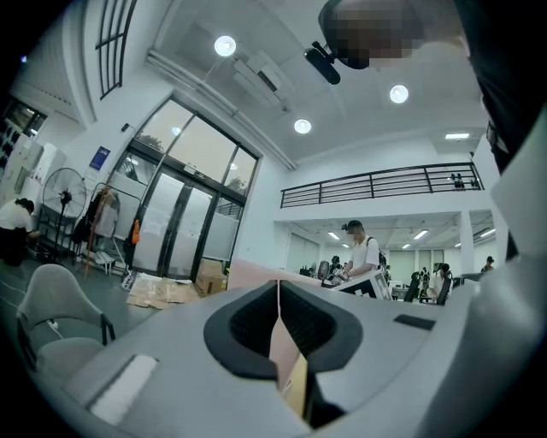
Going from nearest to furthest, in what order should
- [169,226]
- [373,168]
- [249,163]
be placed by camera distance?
[169,226] < [373,168] < [249,163]

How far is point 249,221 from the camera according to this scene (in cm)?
356.1

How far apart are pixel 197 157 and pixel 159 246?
2.249 meters

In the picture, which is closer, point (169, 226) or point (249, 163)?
point (169, 226)

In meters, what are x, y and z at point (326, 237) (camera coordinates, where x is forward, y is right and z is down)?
(5.658, 2.401, 0.906)

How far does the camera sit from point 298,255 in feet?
17.340

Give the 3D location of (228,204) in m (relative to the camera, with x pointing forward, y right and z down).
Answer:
(3.436, -1.269, -0.378)

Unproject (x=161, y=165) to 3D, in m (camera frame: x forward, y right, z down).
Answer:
(2.137, -2.442, -1.125)

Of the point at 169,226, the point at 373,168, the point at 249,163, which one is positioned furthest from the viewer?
the point at 249,163

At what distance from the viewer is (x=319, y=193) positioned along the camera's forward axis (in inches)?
141.57

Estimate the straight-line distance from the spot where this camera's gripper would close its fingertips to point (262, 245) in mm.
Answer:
3899

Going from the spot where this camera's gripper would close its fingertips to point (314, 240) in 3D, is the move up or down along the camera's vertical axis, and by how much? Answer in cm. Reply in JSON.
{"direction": "down", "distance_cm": 108.9}

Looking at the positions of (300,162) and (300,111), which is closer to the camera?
(300,111)

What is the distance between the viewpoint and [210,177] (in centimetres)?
305.2

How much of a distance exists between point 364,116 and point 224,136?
14.287 ft

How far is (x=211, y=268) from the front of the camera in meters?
2.531

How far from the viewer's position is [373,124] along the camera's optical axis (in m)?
2.911

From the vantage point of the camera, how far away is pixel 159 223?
7.034 feet

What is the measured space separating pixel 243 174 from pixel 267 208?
52.45 inches

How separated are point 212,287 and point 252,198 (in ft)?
8.190

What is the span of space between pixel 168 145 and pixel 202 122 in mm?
1195

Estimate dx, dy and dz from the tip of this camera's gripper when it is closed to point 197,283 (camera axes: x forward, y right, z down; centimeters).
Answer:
(226.5, -166.6, 137.2)

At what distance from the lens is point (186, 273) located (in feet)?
8.112

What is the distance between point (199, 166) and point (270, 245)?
10.097ft

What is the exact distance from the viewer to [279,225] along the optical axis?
449.1 cm

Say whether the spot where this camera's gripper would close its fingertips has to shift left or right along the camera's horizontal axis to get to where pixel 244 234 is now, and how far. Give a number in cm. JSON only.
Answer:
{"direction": "left", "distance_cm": 83.8}
